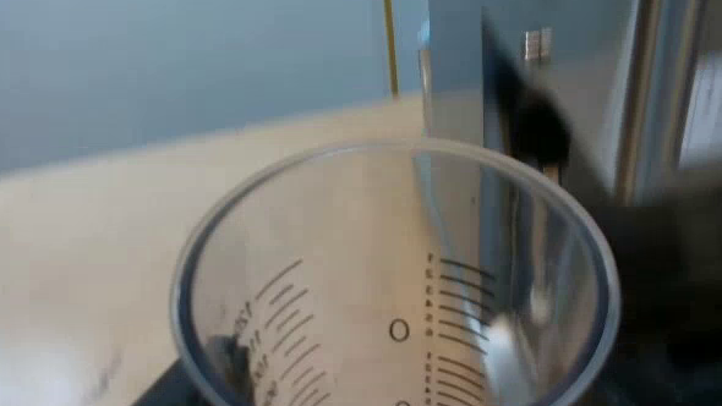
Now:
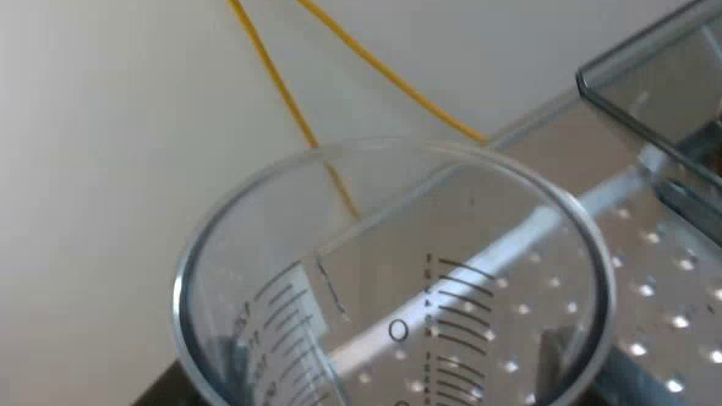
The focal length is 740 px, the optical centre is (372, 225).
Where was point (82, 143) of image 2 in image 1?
out of view
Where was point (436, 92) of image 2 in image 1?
out of view
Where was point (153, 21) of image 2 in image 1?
out of view
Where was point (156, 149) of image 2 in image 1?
out of view
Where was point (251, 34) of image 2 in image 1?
out of view
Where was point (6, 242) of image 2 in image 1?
out of view
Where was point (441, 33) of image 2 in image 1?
out of view
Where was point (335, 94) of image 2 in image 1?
out of view
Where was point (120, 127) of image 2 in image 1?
out of view
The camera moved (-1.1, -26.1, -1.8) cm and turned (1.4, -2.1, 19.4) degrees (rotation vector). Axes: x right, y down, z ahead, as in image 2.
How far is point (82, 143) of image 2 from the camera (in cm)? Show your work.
Same point in image 1: out of view, so can't triangulate
Depth by eye: about 89.9 cm
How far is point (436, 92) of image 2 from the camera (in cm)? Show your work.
Same point in image 1: out of view, so can't triangulate
Depth by eye: about 103.0 cm
